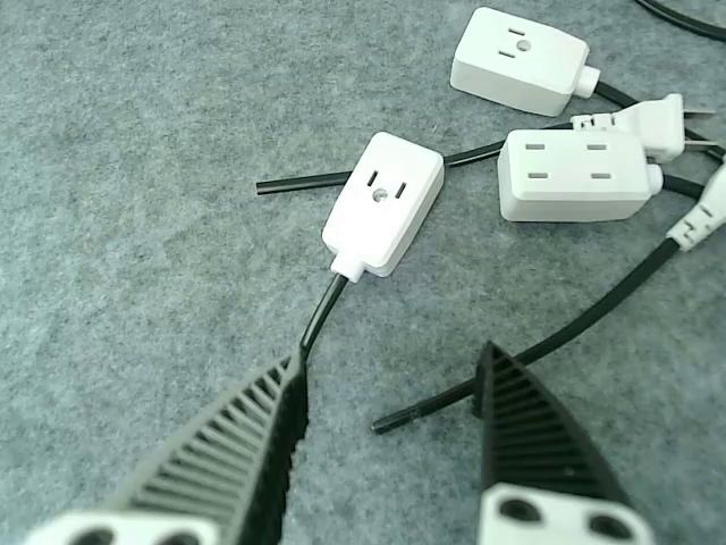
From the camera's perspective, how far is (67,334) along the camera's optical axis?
0.208 meters

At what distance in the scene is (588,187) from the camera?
18.1 centimetres

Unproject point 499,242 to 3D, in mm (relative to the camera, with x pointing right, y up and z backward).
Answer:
(56, 10, -198)

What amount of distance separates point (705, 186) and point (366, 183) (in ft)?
0.419

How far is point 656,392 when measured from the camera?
0.179m

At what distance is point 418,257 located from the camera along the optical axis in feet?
0.651

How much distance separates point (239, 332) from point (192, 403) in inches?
1.25

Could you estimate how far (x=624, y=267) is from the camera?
19.1 cm

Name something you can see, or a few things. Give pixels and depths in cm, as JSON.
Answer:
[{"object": "wider multi-outlet block", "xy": [579, 173], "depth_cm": 18.2}, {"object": "white plug", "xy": [652, 119], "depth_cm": 18.8}, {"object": "white single socket", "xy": [385, 204], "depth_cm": 18.6}]

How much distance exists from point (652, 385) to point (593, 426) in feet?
0.084

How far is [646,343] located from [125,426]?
0.193m

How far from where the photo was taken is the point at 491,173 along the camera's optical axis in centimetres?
20.5

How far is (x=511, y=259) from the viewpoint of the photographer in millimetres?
196

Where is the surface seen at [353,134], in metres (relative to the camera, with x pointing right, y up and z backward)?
(0.000, 0.058, -0.221)

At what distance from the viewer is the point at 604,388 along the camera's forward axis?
0.591 ft
